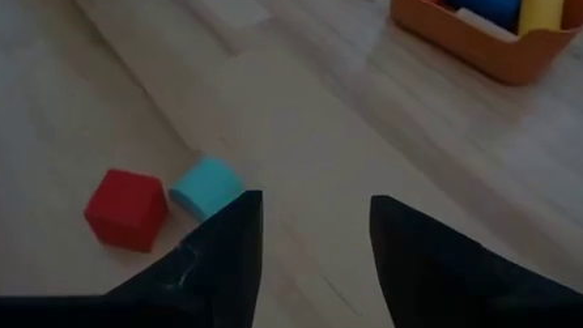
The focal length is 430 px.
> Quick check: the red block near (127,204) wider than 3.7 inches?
No.
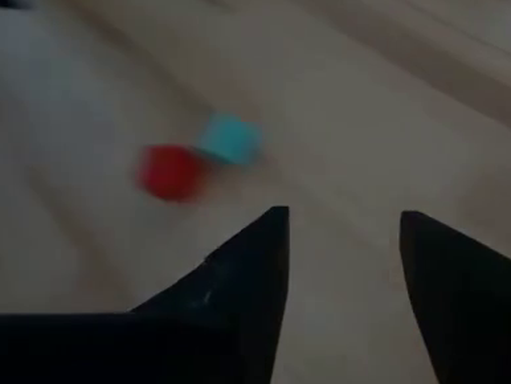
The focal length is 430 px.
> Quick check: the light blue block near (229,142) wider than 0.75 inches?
Yes.
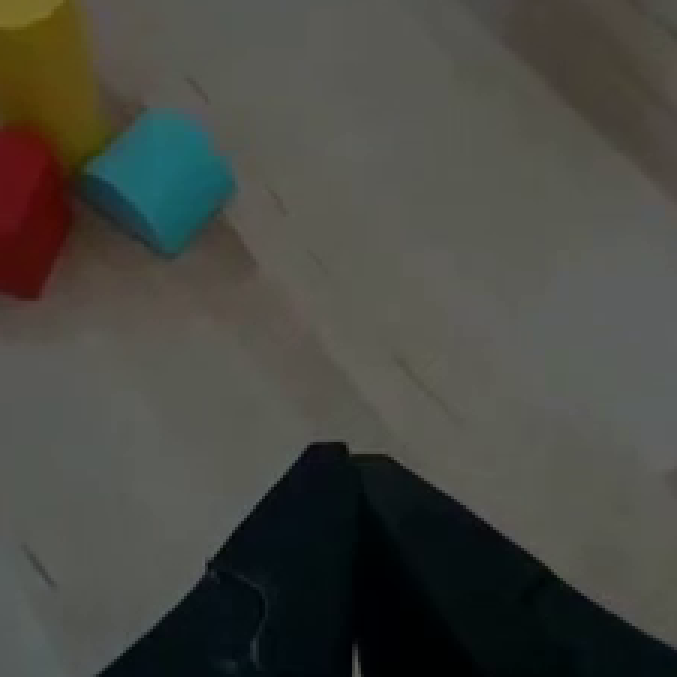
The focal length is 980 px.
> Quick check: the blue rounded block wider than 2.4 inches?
No.
